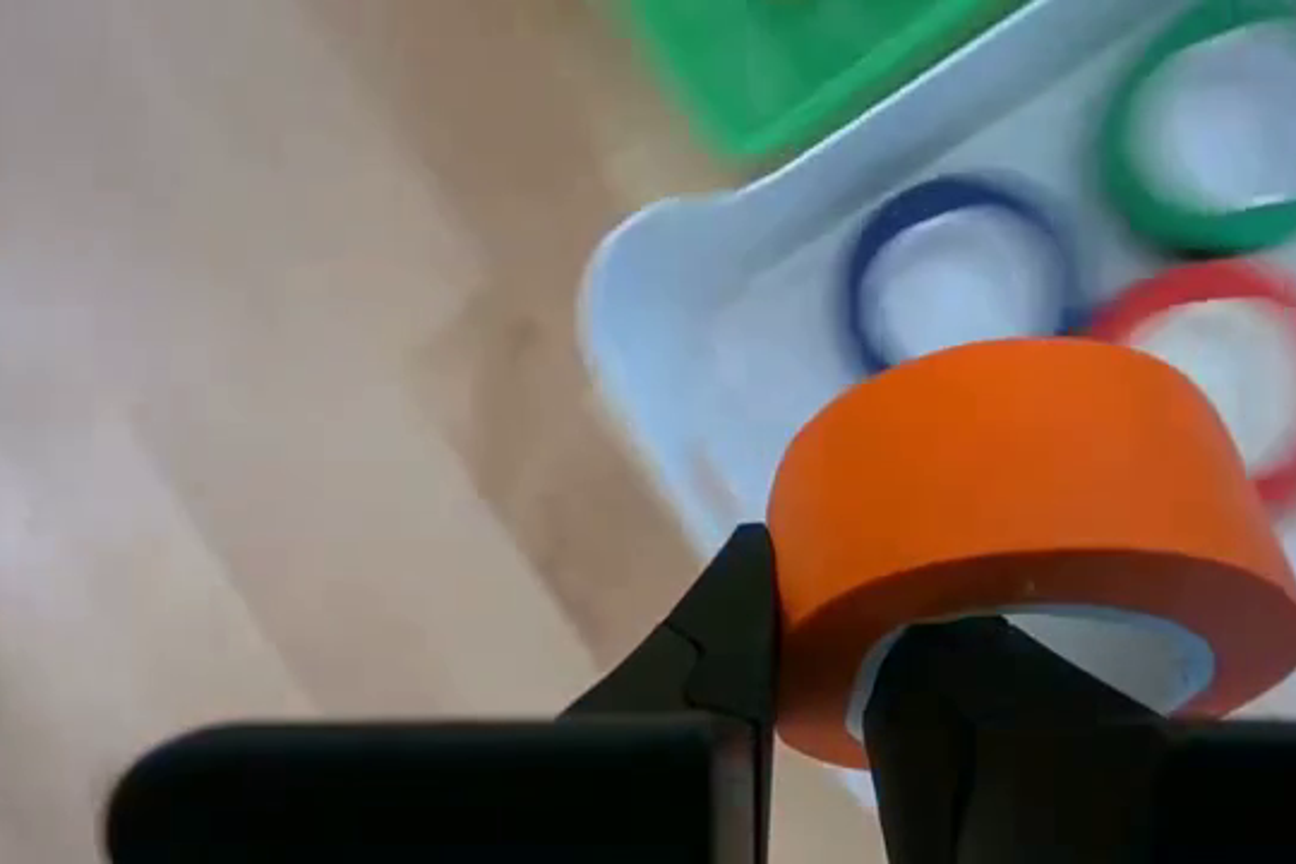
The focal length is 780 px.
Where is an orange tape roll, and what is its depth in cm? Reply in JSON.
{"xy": [1016, 483], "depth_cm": 7.6}
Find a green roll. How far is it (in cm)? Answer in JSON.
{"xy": [1218, 205], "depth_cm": 19.5}
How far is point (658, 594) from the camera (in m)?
0.239
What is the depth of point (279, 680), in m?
0.263
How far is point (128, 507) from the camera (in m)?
0.273
